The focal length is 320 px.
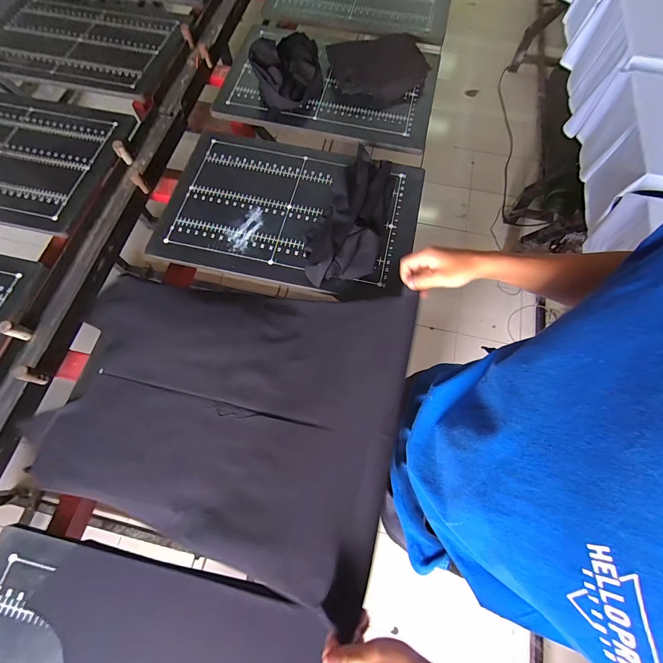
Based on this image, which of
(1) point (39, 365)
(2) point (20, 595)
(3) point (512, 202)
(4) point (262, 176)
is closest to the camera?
(2) point (20, 595)

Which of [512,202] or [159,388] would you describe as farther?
[512,202]

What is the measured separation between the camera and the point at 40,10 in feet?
3.70

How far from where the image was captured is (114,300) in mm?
694

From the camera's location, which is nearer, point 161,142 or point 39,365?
point 39,365

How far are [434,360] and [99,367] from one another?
1.41 metres

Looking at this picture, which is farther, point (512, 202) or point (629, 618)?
point (512, 202)

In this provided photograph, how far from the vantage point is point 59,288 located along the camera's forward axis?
0.72 metres

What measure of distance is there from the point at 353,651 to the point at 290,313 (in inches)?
20.85

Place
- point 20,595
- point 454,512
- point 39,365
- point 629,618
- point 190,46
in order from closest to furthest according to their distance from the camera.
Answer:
point 629,618 < point 454,512 < point 20,595 < point 39,365 < point 190,46

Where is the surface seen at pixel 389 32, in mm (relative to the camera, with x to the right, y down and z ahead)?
(201, -1038, 1119)

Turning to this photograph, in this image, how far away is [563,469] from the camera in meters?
0.24

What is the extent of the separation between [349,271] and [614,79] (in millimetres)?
1103

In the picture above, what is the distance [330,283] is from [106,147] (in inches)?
28.46

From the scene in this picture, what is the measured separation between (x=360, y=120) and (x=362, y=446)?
0.87 meters

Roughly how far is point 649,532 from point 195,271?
30.88 inches

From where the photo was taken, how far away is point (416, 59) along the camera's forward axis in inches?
37.16

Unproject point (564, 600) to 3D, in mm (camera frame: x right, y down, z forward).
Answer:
(160, 185, 222)

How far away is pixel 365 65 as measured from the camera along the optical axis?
0.93 m

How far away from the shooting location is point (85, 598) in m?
0.52

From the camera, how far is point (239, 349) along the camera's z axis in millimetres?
647

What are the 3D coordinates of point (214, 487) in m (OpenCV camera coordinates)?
(-0.205, 0.273, 0.566)

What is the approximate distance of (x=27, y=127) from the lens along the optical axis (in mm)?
921
